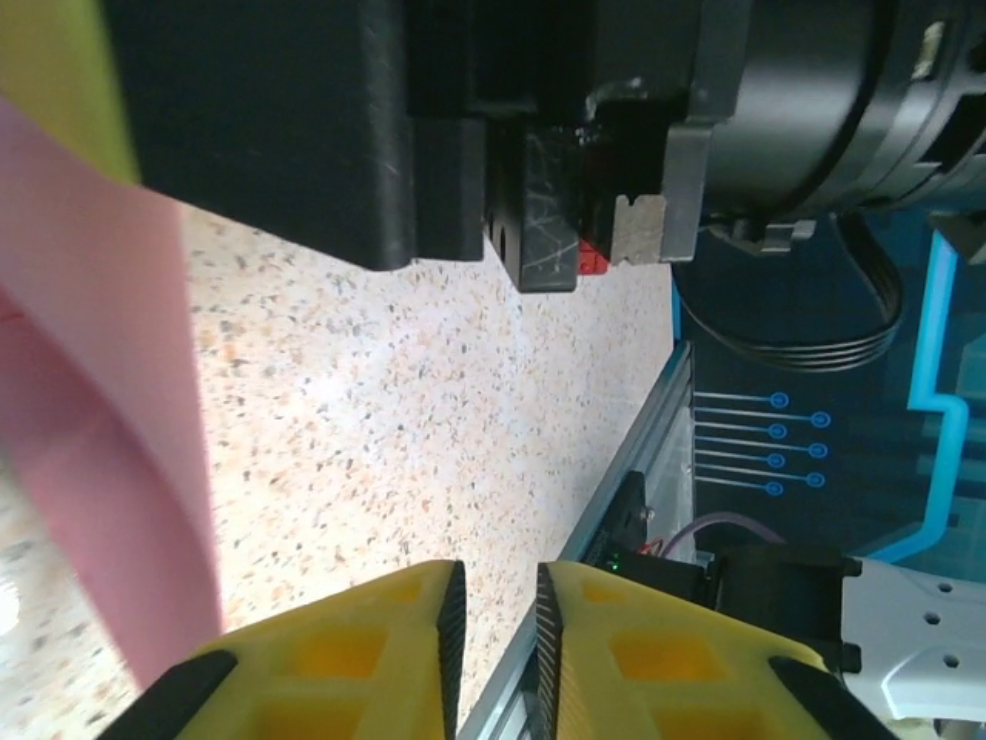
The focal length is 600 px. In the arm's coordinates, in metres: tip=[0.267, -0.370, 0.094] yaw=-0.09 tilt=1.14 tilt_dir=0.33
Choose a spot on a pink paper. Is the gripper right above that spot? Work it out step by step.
Pink paper: pixel (100, 424)
Spot straight below the gripper: (168, 507)
Gap right in the image ≈ -0.014 m
Gap up in the image ≈ 0.021 m
Image right, in the arm's axes = (cos(yaw), sin(yaw)) = (cos(-0.09), sin(-0.09)) = (0.996, -0.090)
Image up, in the arm's axes = (-sin(yaw), cos(yaw)) = (0.090, 0.996)
Move = gap right × image right + gap up × image up = -0.014 × (0.996, -0.090) + 0.021 × (0.090, 0.996) = (-0.012, 0.022) m
New position = tip + move = (0.267, -0.370) + (-0.012, 0.022) = (0.255, -0.348) m
Length of the move = √((-0.012)² + 0.022²) = 0.025 m
Lined up (within 0.02 m)? 0.025 ≥ 0.02, so no
